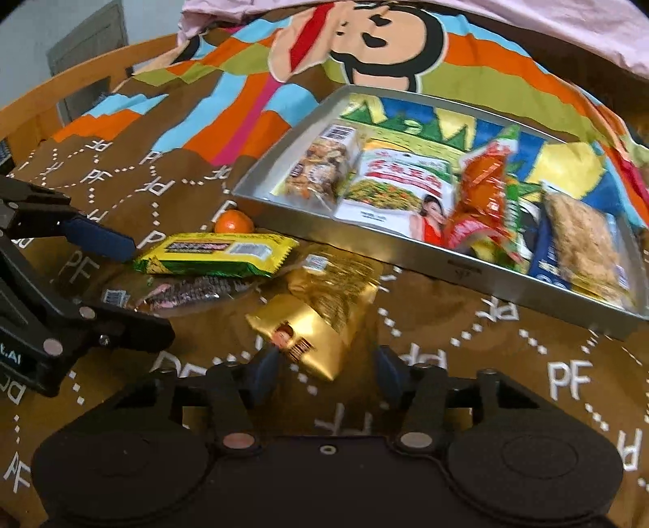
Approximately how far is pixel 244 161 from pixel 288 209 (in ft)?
0.324

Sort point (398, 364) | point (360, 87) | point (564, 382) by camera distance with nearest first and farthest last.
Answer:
point (398, 364), point (564, 382), point (360, 87)

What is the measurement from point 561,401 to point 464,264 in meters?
0.109

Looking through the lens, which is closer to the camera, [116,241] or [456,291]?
[116,241]

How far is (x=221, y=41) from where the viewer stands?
516mm

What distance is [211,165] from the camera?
0.294 meters

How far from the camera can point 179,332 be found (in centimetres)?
16.0

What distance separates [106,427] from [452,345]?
0.574 feet

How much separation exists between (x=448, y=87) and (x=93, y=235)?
1.484 ft

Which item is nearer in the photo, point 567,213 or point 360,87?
point 567,213

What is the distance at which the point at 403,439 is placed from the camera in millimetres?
56

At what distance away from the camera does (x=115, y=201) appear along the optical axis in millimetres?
235

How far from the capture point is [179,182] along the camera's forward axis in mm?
259

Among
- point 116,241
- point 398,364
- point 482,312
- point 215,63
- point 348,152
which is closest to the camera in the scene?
point 398,364

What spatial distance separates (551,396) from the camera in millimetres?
132

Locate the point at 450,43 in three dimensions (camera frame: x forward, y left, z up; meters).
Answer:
(0.351, -0.197, 0.383)

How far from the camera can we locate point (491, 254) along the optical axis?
190 millimetres

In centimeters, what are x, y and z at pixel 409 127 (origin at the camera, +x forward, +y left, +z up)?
(33.4, -9.9, 18.9)

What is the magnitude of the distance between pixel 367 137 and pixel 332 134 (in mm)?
65

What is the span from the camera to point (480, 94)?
33.5 centimetres

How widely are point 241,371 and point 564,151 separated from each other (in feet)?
1.352

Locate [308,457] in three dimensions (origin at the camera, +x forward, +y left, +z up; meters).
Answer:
(0.051, 0.004, -0.034)

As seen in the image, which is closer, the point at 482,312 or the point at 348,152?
the point at 482,312
